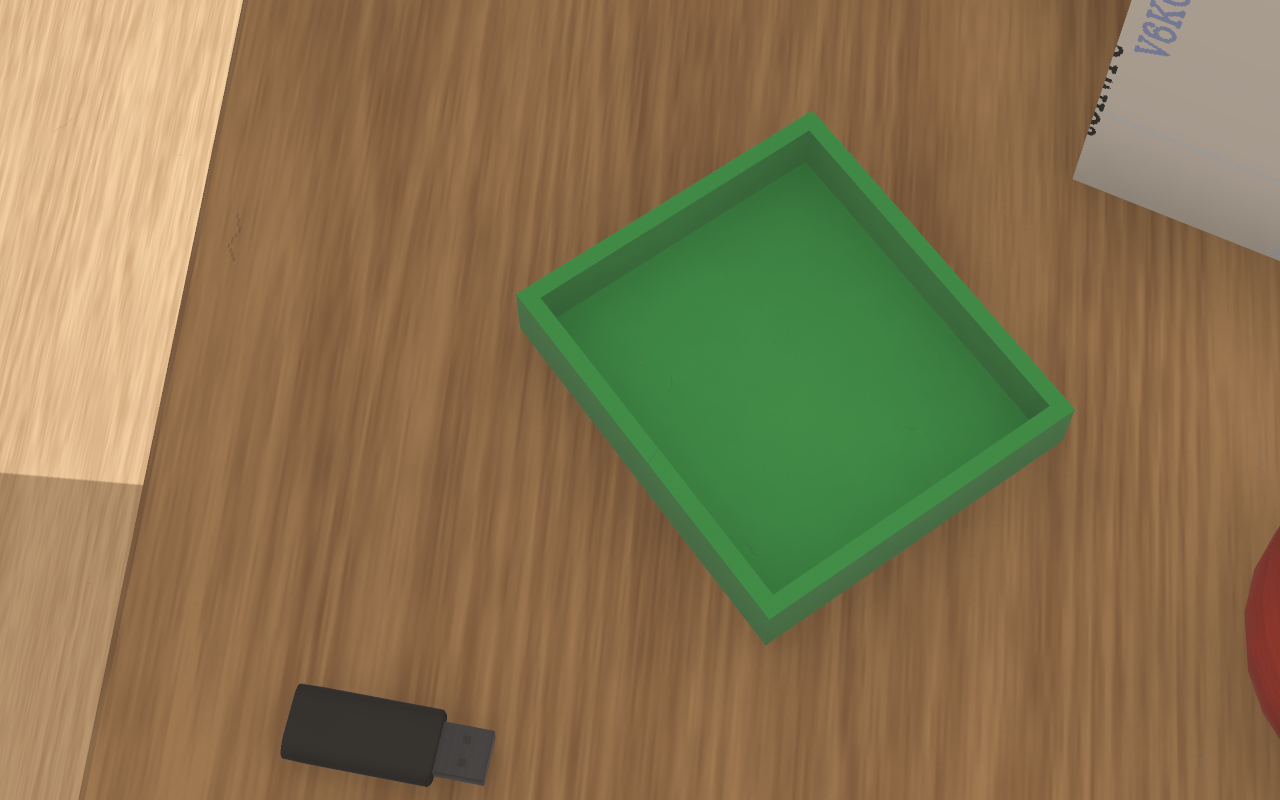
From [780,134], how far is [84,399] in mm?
831

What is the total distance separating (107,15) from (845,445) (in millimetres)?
997

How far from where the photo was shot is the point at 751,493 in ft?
1.752

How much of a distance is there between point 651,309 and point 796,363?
0.039m

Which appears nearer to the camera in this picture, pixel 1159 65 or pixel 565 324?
pixel 1159 65

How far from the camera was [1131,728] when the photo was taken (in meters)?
0.512

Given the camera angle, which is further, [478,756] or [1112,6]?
[1112,6]

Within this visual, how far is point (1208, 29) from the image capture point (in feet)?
1.639

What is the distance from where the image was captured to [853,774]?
0.508 meters

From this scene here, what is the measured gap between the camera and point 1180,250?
56.6cm

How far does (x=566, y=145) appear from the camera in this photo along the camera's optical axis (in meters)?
0.580

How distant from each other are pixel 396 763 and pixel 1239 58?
248mm

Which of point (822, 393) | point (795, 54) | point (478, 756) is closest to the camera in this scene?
point (478, 756)

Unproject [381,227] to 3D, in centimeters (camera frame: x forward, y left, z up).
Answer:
(56.9, 6.6, 4.4)

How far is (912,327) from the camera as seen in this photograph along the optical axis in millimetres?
553

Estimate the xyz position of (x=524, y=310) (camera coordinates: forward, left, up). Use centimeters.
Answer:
(54.2, 2.8, 2.2)

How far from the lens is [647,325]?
1.816 ft
